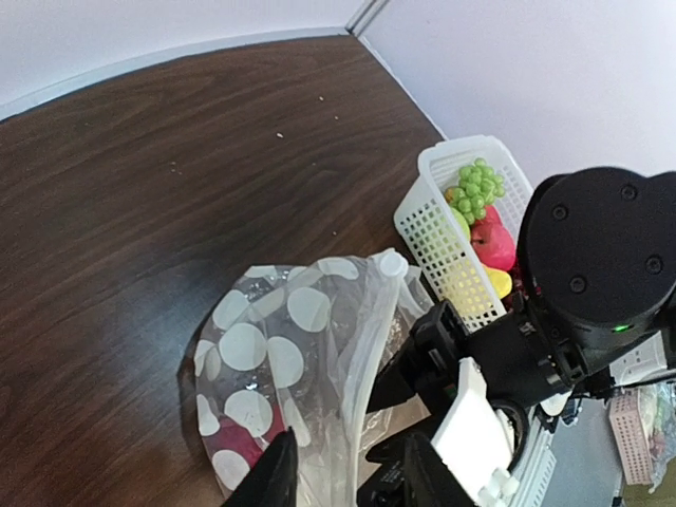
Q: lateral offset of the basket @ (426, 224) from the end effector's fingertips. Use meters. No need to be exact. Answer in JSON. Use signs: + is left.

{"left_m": -0.08}

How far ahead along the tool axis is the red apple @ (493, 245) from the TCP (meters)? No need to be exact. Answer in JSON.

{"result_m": 0.36}

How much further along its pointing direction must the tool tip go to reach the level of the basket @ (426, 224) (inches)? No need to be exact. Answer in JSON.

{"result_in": 12}

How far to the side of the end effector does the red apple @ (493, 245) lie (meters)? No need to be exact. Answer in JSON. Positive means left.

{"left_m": -0.19}

